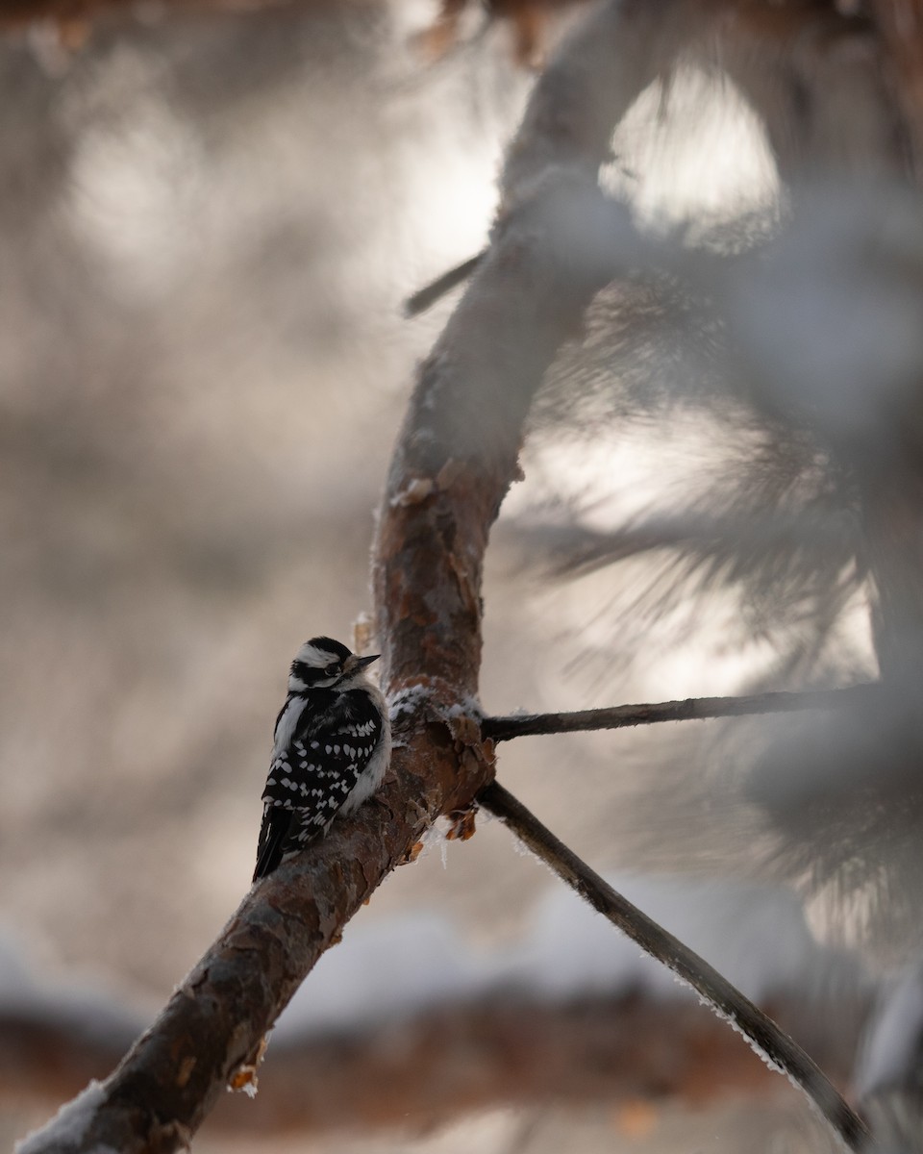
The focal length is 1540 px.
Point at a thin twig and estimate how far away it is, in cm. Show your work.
Pixel: (679, 712)
Opposite edges: (481, 729), (879, 691)
Span in pixels = √((879 - 481)² + (729 - 691)²) = 400 px
Actual span ≈ 21.0 cm
Distance = focal length × actual span / span in pixels = 1540 × 21.0 / 400 = 80.8 cm
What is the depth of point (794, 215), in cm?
100.6
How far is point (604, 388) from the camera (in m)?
1.033
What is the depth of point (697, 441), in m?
0.962
